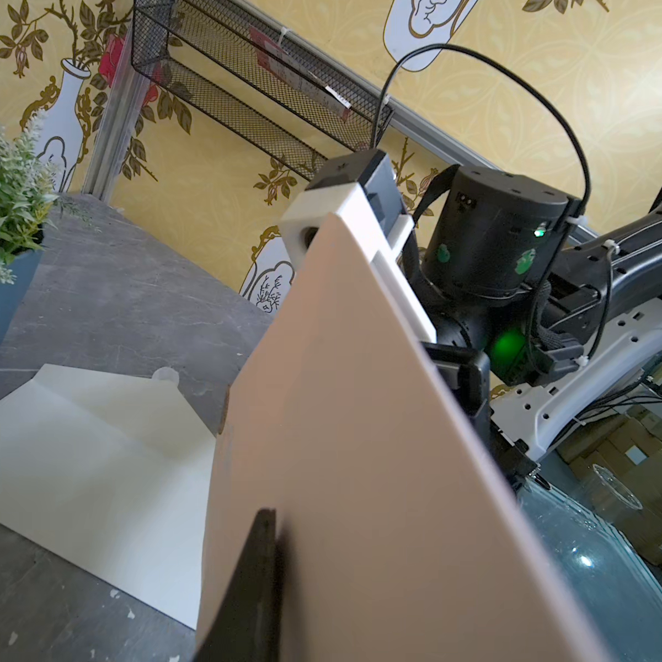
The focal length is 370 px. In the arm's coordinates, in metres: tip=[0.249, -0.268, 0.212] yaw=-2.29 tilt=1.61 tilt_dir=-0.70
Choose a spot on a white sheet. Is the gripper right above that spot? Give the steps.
White sheet: pixel (83, 460)
Where the gripper would land: below the image
Offset right in the image: about -0.080 m
Offset up in the image: about 0.168 m
Image right, in the arm's axes = (cos(yaw), sin(yaw)) = (cos(-2.29), sin(-2.29)) = (-0.659, -0.752)
Image up, in the arm's axes = (-sin(yaw), cos(yaw)) = (0.752, -0.659)
Move = offset right * image right + offset up * image up = -0.080 * (-0.659, -0.752) + 0.168 * (0.752, -0.659) = (0.179, -0.051) m
Goal = tip + move = (0.249, -0.268) + (0.179, -0.051) = (0.428, -0.319) m
Distance to move = sqrt(0.179^2 + (-0.051)^2) = 0.186 m
Lined up (within 0.02 m)? 0.186 >= 0.02, so no
